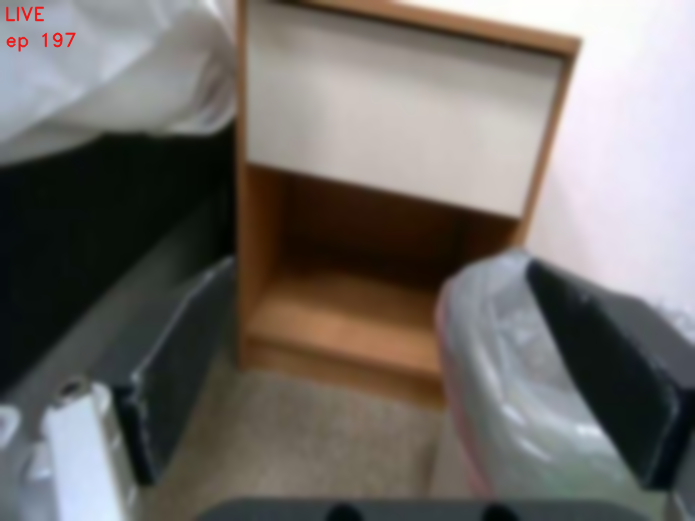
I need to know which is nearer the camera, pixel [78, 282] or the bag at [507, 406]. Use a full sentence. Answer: When pixel [78, 282] and the bag at [507, 406] are compared by distance to the camera, the closer is the bag at [507, 406].
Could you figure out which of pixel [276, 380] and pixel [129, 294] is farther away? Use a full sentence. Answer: When pixel [276, 380] and pixel [129, 294] are compared by camera distance, the farther is pixel [276, 380].
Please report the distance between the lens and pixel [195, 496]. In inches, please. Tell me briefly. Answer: Pixel [195, 496] lies at roughly 17.1 inches from the camera.
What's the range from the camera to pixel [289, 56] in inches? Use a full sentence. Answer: From the look of it, pixel [289, 56] is 16.0 inches from the camera.
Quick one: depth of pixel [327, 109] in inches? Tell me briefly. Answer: Pixel [327, 109] sits 16.6 inches from the camera.
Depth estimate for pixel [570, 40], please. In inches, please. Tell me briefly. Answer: The distance from the camera to pixel [570, 40] is 14.2 inches.
